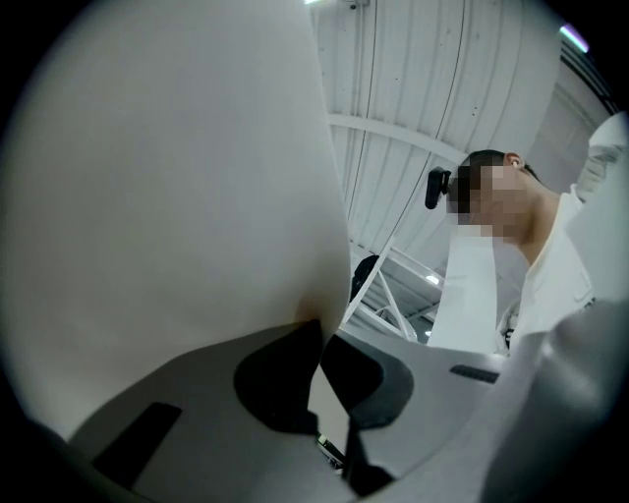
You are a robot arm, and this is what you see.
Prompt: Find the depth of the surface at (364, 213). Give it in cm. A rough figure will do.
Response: I'd say 228 centimeters.

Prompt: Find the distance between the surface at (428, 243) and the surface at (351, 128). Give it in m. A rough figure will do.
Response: Approximately 1.86 meters.

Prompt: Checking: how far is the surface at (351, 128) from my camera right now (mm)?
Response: Roughly 1459 millimeters.

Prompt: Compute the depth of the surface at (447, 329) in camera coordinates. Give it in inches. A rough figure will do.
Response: Depth: 21 inches.

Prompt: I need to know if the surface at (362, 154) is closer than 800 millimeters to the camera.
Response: No

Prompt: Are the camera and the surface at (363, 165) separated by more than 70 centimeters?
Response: Yes

